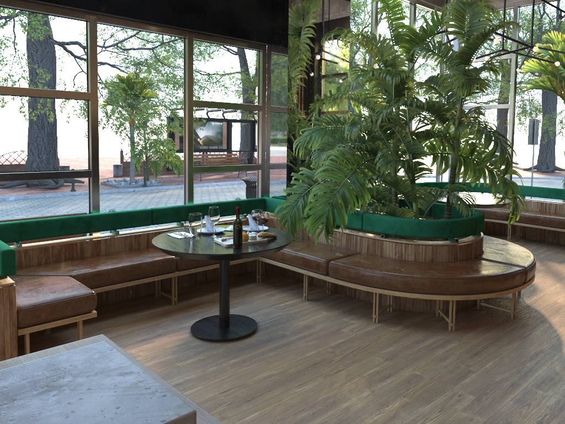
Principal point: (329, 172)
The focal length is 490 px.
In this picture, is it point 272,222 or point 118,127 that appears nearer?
point 118,127

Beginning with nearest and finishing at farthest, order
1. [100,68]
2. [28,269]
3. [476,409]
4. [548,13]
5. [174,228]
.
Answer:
[476,409]
[28,269]
[100,68]
[174,228]
[548,13]

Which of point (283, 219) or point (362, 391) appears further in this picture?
point (283, 219)

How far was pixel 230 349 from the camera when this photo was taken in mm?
3604

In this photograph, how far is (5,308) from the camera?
3.02 metres

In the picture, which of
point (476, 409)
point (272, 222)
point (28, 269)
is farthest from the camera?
point (272, 222)

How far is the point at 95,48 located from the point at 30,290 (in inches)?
85.7

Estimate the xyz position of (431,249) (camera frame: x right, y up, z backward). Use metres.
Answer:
(0.91, -0.68, -4.38)

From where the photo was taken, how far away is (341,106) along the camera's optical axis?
6211mm

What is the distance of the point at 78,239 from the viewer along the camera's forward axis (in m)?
4.29

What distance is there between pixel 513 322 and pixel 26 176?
430 centimetres

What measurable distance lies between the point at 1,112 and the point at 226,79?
7.22 feet

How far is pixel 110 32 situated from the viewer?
14.9ft

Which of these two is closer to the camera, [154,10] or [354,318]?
[354,318]

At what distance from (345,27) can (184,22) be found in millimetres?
2110

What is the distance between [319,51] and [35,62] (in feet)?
9.79

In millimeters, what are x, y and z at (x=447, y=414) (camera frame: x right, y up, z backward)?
(676, -1383, -2800)

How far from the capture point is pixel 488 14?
466 cm

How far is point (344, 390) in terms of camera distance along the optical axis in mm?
3054

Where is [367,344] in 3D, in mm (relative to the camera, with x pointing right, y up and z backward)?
(291, -1306, -3734)

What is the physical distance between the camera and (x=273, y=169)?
5.78 metres

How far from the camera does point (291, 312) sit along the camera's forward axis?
4.37 m

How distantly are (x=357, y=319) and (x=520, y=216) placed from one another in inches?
164
